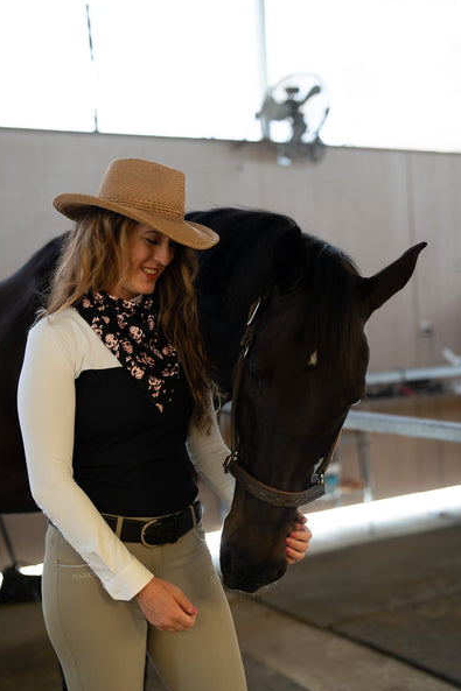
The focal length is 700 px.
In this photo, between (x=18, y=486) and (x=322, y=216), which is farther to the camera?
(x=322, y=216)

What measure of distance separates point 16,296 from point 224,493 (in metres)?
0.76

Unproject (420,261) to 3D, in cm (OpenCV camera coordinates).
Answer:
(136, -60, 500)

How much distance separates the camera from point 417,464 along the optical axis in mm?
4957

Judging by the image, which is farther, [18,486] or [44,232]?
[44,232]

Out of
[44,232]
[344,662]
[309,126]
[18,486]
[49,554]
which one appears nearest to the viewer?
[49,554]

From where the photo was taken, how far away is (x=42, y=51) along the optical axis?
145 inches

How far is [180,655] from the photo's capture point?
1060 mm

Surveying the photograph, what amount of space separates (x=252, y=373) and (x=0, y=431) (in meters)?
0.78

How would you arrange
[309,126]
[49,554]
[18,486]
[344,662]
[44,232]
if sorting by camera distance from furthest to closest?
[309,126]
[44,232]
[344,662]
[18,486]
[49,554]

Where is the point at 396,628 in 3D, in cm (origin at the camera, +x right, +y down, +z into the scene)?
(64, 109, 268)

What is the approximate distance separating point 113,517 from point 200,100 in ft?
11.8

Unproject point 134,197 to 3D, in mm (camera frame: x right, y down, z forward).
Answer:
(-145, -225, 1064)

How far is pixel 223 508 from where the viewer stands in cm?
385

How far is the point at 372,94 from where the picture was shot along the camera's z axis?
4807 millimetres

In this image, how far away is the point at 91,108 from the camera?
3.88 meters

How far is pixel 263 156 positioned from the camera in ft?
14.5

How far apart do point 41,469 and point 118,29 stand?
3.50 meters

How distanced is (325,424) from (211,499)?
3053 millimetres

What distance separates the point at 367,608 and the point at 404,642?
14.2 inches

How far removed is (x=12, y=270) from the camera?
143 inches

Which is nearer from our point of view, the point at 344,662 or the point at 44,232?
the point at 344,662

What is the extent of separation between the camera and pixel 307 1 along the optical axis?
4510 millimetres
